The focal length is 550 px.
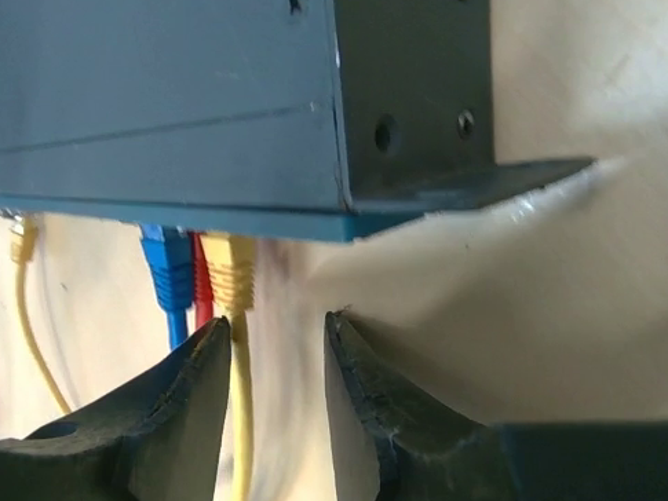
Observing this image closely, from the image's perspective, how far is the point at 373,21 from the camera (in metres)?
0.078

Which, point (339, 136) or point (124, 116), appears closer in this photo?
point (339, 136)

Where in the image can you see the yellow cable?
[238,434]

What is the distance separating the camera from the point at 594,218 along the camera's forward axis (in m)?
0.098

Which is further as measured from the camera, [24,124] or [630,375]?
[24,124]

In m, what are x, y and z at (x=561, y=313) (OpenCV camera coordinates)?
(0.043, 0.012, 0.106)

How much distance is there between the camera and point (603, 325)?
0.332 feet

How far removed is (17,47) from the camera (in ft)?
0.488

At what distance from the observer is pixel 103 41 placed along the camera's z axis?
4.52 inches

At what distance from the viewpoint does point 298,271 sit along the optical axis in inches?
6.11

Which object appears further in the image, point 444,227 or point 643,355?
point 444,227

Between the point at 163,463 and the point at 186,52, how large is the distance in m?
0.069

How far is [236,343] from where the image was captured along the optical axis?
0.150 metres

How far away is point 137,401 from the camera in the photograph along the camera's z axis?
0.281 ft

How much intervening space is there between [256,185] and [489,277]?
53 mm

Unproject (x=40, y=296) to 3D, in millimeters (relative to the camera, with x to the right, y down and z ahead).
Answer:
(-184, 29, 328)

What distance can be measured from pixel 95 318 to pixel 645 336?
9.85 inches

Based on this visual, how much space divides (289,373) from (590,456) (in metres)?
0.141
